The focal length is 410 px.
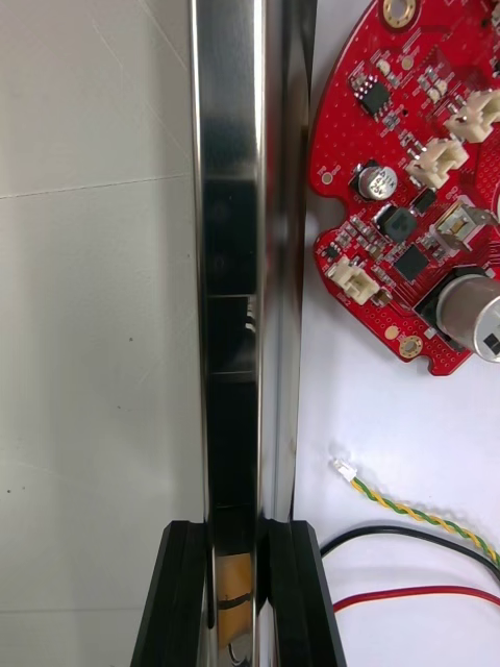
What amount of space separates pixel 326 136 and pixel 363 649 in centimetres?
15.8

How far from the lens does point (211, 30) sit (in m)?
0.061

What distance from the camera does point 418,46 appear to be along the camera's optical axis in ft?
0.247

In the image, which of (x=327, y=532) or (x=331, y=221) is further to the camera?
(x=327, y=532)

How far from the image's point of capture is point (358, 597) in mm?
129

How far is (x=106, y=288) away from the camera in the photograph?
0.101 meters

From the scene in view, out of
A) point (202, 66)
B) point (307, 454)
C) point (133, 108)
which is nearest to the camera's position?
point (202, 66)

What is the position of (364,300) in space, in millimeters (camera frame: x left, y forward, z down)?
(-25, 85, -7)

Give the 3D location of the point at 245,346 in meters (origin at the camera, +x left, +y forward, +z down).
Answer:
(-0.001, 0.076, 0.002)

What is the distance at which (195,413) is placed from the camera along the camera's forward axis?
11.1 centimetres

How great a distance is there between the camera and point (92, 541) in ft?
0.403

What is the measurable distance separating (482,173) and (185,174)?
0.064m

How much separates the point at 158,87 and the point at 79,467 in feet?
0.325

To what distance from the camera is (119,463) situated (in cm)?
11.5

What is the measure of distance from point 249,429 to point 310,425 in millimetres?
36

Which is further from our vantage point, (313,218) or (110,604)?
(110,604)

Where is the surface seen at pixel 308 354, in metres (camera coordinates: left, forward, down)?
(-0.017, 0.105, 0.006)

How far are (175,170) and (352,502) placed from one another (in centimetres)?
10.2

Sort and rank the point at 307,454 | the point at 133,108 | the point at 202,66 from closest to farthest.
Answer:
the point at 202,66 → the point at 133,108 → the point at 307,454

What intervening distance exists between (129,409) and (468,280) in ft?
0.289

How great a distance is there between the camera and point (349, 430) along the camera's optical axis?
11.2 cm

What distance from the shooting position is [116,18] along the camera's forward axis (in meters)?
0.084
